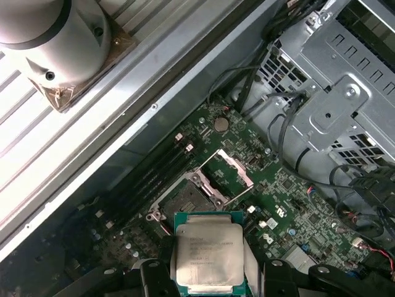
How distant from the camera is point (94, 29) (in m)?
0.35

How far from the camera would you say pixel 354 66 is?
10.41 inches

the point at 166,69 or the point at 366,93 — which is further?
the point at 166,69

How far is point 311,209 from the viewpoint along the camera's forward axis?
33.4 centimetres

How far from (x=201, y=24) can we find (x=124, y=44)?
0.405 feet

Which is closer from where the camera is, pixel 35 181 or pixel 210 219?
pixel 210 219

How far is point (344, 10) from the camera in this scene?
0.27 metres

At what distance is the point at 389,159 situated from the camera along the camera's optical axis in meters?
0.27

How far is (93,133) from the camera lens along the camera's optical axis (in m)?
0.37

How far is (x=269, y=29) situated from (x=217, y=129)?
136 mm

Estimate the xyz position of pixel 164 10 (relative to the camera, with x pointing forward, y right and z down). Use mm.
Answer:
(383, -51, -221)

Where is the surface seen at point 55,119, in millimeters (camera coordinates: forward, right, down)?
(375, -217, -48)

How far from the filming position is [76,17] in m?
0.30

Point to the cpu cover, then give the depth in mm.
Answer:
(233, 169), 340 mm

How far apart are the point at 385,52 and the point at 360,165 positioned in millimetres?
140

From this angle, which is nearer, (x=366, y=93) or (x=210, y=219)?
(x=210, y=219)

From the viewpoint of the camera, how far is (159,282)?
3.78 inches

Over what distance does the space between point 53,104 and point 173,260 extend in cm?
33.1
